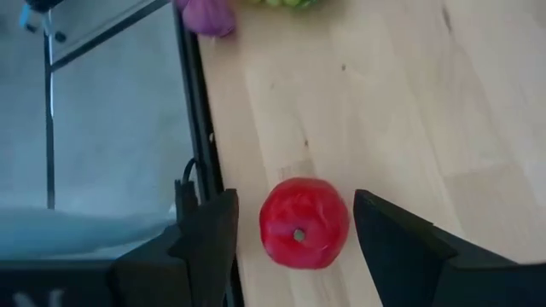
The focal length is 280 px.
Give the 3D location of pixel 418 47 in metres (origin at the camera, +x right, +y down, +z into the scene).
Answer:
(0.120, -0.087, 0.224)

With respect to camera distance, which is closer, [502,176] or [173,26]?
[502,176]

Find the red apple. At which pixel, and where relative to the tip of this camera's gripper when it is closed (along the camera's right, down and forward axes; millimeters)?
[304, 223], offset (11, 28, 74)

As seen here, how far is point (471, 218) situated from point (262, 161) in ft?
0.560

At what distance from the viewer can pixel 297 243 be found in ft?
0.609

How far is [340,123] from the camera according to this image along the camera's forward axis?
0.240 m

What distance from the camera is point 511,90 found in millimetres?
195

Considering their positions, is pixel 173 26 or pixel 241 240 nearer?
pixel 241 240

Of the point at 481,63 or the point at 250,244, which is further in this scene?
the point at 250,244

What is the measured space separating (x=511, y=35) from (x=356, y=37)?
0.367 feet

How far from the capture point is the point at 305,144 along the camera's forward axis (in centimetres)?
25.0

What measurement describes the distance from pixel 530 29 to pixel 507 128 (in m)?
0.074

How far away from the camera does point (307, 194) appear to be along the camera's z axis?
0.617 feet

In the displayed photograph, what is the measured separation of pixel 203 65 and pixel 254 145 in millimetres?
118

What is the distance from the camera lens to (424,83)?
219mm

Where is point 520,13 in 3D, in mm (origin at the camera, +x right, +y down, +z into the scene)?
(182, -103, 200)

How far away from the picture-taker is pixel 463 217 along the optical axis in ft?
0.638

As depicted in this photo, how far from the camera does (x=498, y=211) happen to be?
0.613ft
